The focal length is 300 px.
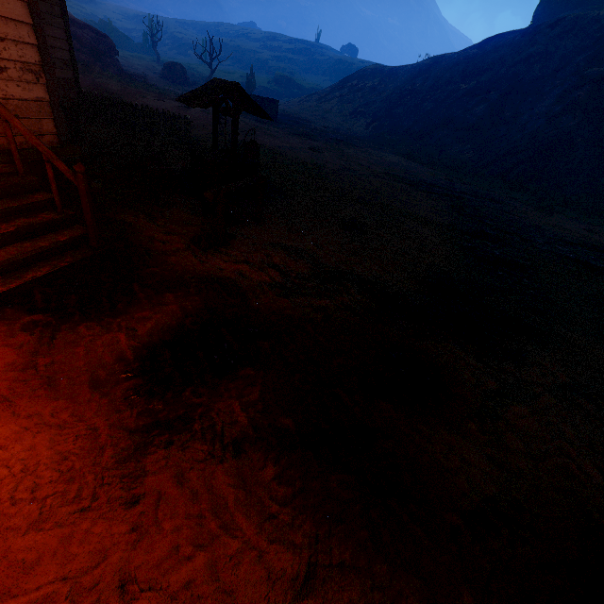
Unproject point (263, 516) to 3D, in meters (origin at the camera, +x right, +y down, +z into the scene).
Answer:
(-0.25, 1.40, 1.98)

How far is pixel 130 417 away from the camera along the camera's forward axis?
2361mm

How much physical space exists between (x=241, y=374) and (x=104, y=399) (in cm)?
112

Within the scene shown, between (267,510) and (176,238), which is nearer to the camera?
(267,510)

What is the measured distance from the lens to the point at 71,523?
176 centimetres

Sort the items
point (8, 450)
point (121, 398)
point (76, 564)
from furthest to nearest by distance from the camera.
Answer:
point (121, 398) > point (8, 450) > point (76, 564)

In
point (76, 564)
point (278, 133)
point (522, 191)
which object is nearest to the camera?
point (76, 564)

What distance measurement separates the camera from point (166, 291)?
12.5 feet

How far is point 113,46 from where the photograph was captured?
28.1m

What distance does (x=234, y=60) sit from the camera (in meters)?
66.8

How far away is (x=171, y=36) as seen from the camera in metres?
69.9

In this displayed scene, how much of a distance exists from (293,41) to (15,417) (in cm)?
9703

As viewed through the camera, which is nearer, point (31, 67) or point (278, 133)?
point (31, 67)

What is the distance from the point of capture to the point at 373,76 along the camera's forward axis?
4197 cm

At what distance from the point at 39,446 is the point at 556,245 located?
40.5ft

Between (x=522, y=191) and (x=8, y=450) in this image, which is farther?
(x=522, y=191)

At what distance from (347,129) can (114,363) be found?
36618mm

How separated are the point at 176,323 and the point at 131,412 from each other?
3.77ft

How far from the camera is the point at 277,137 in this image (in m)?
19.6

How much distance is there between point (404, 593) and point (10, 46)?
6.88 m

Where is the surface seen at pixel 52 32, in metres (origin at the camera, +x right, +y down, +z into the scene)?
(-6.22, -6.71, 7.52)

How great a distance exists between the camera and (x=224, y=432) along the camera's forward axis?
239cm

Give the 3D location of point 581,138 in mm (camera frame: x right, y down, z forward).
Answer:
(17561, -10276, 18953)
